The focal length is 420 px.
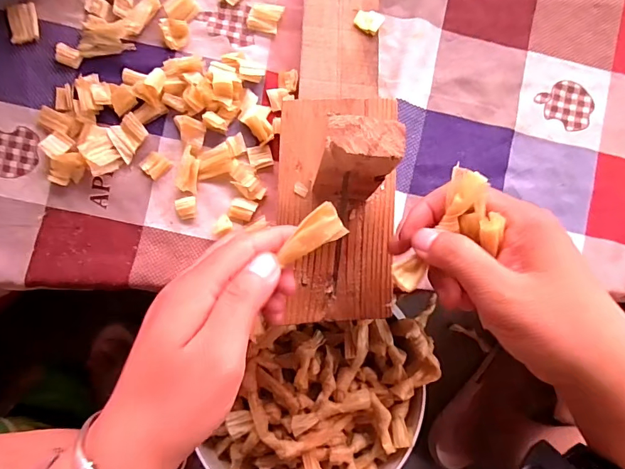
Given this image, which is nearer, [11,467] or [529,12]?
[11,467]

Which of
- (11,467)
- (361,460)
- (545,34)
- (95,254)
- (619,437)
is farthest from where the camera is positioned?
(361,460)

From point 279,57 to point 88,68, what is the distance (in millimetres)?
155

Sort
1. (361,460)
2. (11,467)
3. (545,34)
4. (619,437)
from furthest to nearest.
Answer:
(361,460), (545,34), (11,467), (619,437)

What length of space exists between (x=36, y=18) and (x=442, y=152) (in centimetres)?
35.0

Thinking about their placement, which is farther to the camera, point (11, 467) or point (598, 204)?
point (598, 204)

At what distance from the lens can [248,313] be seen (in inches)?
7.95

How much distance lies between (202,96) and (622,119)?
0.358 meters

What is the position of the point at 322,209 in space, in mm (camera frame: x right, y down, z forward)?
(5, -13, 221)

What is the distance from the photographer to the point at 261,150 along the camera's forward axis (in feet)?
1.108

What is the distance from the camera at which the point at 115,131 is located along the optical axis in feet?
1.090

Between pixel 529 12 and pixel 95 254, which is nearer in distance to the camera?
pixel 95 254

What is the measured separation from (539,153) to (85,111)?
14.69 inches

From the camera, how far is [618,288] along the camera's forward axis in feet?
1.155

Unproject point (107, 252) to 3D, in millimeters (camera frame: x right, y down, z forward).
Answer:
(-161, 15, 329)

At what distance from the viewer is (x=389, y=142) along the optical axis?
0.708ft

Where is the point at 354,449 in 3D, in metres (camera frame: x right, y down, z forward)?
(0.045, 0.231, 0.449)

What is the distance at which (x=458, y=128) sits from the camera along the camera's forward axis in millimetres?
355

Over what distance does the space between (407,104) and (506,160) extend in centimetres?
9.7

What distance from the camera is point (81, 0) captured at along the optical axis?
1.133 ft

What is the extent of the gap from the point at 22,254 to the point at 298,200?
224mm

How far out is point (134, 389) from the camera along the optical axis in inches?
7.27

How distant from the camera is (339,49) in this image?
335mm
